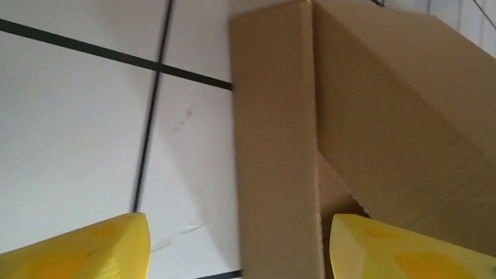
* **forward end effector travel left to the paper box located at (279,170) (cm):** 7.3
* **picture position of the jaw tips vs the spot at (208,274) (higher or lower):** higher
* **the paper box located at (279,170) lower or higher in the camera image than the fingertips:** higher
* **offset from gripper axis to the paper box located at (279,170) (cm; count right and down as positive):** (2.0, 3.7)
